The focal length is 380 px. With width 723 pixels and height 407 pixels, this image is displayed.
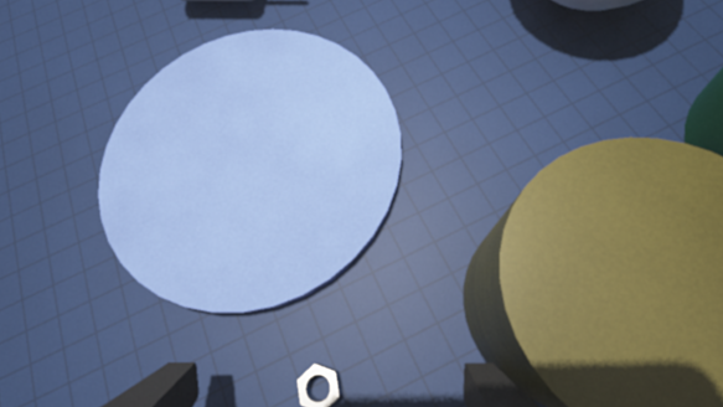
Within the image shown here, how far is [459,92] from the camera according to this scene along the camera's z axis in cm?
12.4

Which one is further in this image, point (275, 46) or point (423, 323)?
point (275, 46)

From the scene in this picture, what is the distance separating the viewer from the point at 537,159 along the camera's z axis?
4.48 inches

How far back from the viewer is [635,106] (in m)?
0.116

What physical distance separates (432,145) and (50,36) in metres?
0.156

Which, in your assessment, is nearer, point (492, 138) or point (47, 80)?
point (492, 138)

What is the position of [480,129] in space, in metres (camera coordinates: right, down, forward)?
(0.037, -0.023, 0.119)

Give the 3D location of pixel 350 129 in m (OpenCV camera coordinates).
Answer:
(-0.003, -0.023, 0.120)

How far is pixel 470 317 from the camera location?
94mm

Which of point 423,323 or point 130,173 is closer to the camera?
point 423,323

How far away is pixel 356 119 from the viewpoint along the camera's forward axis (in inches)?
4.75

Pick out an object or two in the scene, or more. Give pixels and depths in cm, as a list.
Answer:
- nut [306, 391]: 9.7 cm
- coaster [251, 171]: 11.9 cm
- cylinder [629, 287]: 5.9 cm

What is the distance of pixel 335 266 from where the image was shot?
106 millimetres

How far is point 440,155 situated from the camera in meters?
0.118

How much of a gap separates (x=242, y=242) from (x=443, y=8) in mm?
106

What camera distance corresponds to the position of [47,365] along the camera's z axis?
0.111 m

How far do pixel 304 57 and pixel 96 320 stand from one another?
103mm

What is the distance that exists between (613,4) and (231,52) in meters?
0.122
